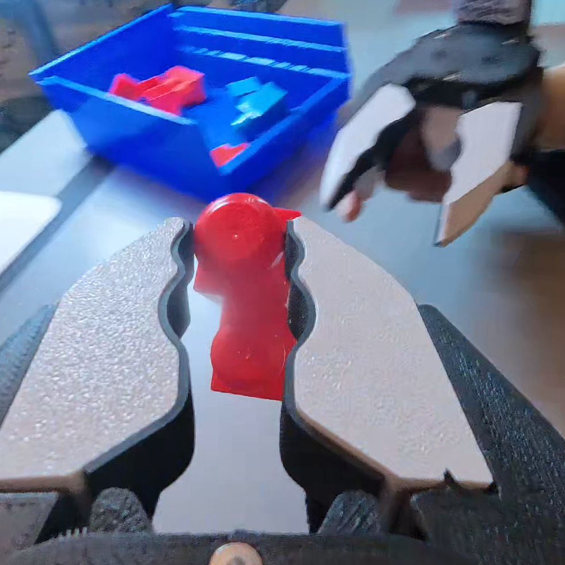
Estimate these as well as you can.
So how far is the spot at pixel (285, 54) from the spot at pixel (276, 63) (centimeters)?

The spot at pixel (285, 54) and the spot at pixel (276, 63) sit about 1.9cm from each other.

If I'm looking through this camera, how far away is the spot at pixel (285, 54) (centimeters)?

The spot at pixel (285, 54) sits 52.4cm from the camera.

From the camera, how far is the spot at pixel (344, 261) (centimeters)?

The spot at pixel (344, 261) appears at a camera distance of 10.9cm.

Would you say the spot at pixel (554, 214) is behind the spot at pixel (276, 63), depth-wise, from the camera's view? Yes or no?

No

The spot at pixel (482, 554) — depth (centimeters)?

The spot at pixel (482, 554) is at a depth of 6.0cm.

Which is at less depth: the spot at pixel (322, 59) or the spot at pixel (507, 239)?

Of the spot at pixel (322, 59) and the spot at pixel (507, 239), the one in front from the camera's view is the spot at pixel (507, 239).

